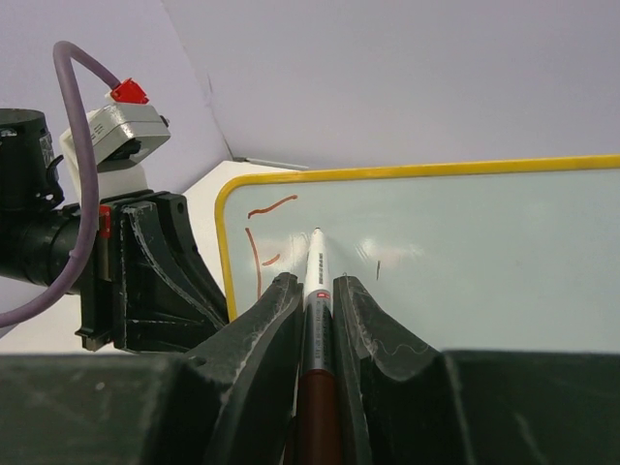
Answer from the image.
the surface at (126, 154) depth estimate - 25.9 centimetres
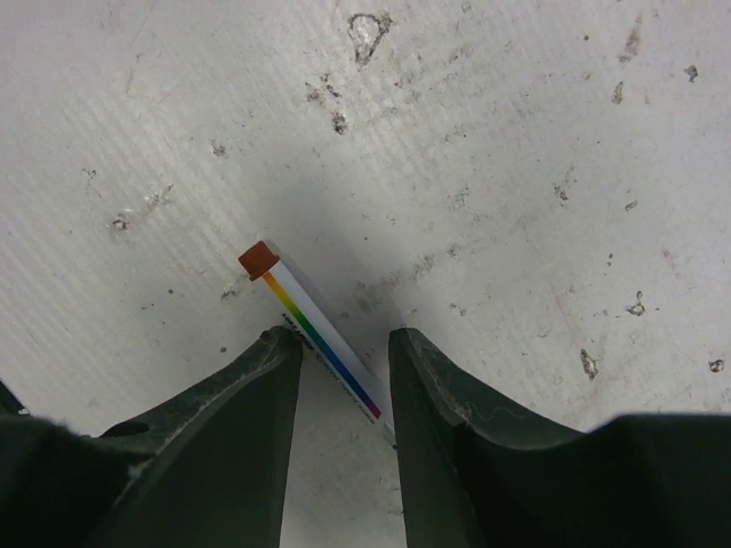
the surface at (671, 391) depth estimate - 16.7 centimetres
